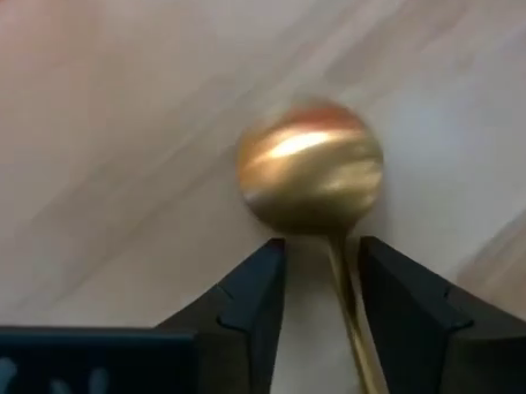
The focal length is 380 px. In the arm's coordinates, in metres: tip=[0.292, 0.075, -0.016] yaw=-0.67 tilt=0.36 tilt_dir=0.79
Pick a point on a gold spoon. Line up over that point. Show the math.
Gold spoon: at (314, 187)
Going straight down, the gripper lands at: (327, 254)
Gap right in the image ≈ -0.006 m
Gap up in the image ≈ 0.020 m
Image right, in the arm's axes = (cos(yaw), sin(yaw)) = (cos(-0.67), sin(-0.67)) = (0.784, -0.621)
Image up, in the arm's axes = (-sin(yaw), cos(yaw)) = (0.621, 0.784)
Move = gap right × image right + gap up × image up = -0.006 × (0.784, -0.621) + 0.020 × (0.621, 0.784) = (0.008, 0.019) m
Target = tip + move = (0.292, 0.075) + (0.008, 0.019) = (0.300, 0.094) m
Length of the move = √(0.008² + 0.019²) = 0.021 m
Lined up already (within 0.02 m)? 0.021 ≥ 0.02, so no
